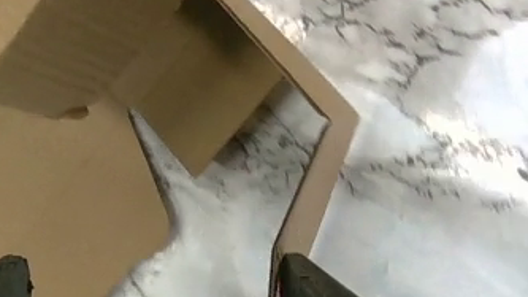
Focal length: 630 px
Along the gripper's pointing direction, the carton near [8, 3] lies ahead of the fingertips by 39 mm.
